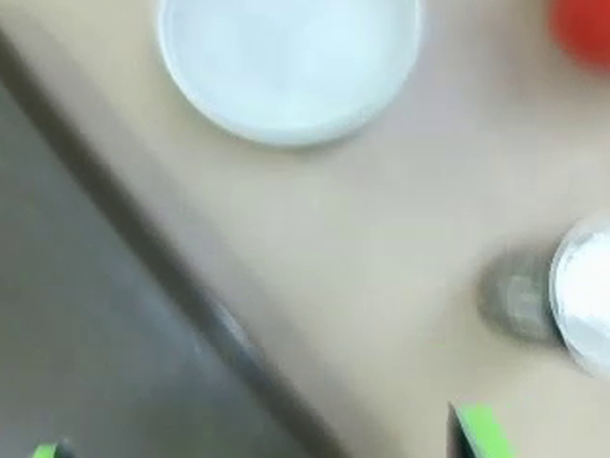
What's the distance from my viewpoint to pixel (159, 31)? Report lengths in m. 0.292 m
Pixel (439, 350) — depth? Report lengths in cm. 32.9 cm
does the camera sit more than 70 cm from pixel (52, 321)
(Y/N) N
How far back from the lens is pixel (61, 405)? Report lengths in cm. 30.4 cm
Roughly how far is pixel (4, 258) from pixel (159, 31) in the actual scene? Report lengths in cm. 12.9 cm
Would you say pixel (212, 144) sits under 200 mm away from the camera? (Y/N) N
